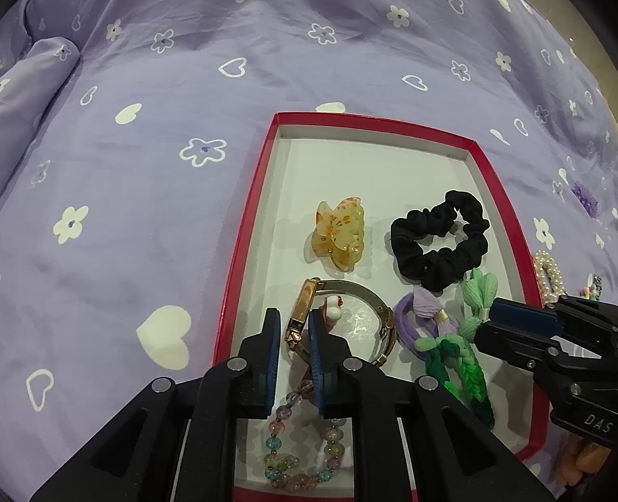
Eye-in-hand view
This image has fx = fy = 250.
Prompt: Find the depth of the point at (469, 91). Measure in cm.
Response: Approximately 27.9 cm.

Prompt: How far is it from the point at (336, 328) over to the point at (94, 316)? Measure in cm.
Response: Roughly 16.1 cm in a straight line.

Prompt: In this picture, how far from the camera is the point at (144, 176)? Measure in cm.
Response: I'd estimate 17.2 cm.

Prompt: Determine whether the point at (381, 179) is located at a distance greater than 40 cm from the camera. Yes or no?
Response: no

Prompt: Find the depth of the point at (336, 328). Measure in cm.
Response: Looks like 14.0 cm.

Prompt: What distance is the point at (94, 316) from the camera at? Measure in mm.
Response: The camera is 117 mm from the point at (94, 316).

